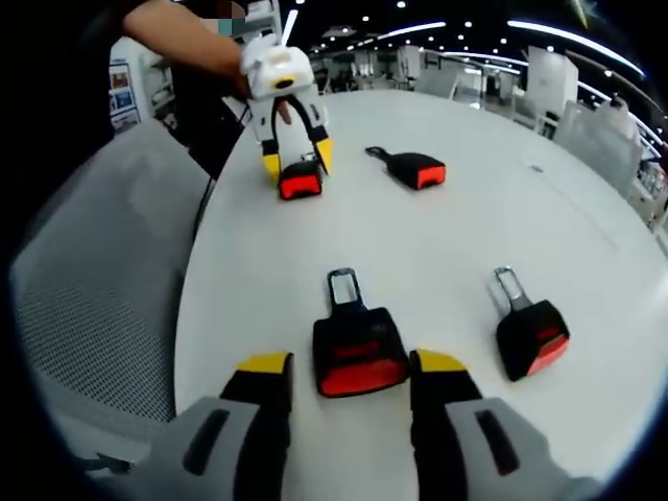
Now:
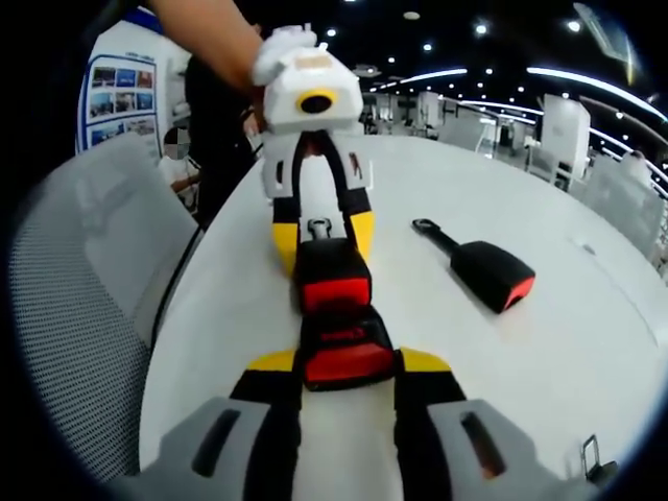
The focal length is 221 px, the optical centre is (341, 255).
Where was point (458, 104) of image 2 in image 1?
[440, 56]
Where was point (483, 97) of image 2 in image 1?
[466, 48]
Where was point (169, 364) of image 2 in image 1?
[206, 246]
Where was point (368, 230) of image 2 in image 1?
[328, 150]
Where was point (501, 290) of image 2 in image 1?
[414, 174]
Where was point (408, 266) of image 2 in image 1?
[357, 172]
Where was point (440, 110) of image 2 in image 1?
[422, 61]
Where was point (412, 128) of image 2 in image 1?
[394, 81]
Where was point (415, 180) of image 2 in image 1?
[379, 123]
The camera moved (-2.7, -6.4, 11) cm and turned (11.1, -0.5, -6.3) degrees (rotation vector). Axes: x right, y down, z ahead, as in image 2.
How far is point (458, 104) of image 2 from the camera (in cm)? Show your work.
Match in image 1: (440, 56)
Lens distortion: too large to triangulate
Estimated depth ≈ 427.2 cm
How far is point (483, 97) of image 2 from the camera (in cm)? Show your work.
Match in image 1: (466, 48)
Lens distortion: too large to triangulate
Estimated depth ≈ 382.1 cm
